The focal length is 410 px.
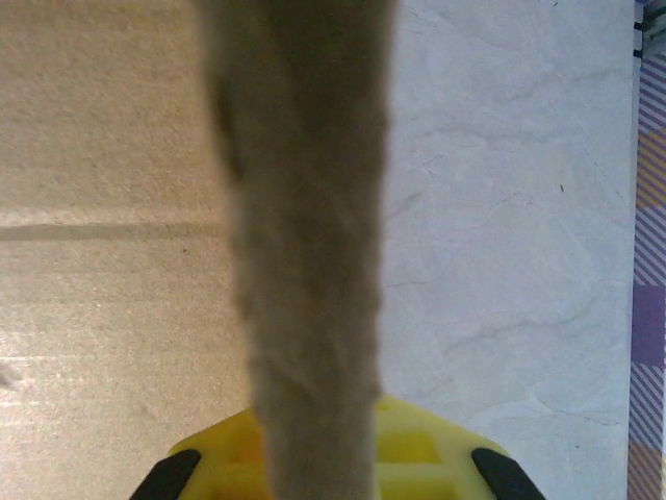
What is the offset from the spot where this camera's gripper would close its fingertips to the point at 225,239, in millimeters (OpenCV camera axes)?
(-70, -43, 179)

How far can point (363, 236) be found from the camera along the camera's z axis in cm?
30.5

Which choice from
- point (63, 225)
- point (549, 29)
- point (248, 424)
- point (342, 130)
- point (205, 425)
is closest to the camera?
point (248, 424)

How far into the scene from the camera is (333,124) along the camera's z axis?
29.7 centimetres

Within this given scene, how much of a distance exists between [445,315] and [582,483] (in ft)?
0.715

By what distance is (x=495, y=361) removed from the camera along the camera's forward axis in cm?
34.2

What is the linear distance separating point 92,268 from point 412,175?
232 millimetres

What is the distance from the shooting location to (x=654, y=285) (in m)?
0.412

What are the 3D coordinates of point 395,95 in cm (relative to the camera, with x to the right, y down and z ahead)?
(5.3, -12.1, 31.7)

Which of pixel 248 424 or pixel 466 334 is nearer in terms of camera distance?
pixel 248 424

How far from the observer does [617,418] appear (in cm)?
38.8

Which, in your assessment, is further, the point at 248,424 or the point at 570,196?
the point at 570,196

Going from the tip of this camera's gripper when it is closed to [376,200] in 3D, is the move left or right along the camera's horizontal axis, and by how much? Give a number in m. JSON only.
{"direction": "right", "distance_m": 0.035}

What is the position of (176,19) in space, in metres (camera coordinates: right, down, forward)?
(-0.099, -0.152, 0.265)

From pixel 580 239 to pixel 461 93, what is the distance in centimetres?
17.7

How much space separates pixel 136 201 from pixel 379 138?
17.6cm

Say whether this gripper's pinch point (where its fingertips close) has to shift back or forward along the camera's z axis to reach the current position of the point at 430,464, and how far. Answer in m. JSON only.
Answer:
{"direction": "back", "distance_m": 0.030}

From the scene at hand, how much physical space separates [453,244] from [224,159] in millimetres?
188

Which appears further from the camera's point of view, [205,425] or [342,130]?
[342,130]

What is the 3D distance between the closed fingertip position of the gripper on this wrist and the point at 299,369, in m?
0.190

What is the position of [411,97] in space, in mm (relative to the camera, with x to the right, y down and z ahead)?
(66, -121, 321)

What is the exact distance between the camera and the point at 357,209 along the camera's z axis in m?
0.304

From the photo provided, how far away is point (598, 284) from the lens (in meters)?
0.384

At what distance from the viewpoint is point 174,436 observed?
25.9cm

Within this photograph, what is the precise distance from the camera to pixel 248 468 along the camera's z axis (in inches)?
2.43

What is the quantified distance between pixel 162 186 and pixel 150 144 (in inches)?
1.10

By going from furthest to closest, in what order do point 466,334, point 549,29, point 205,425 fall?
point 549,29, point 466,334, point 205,425
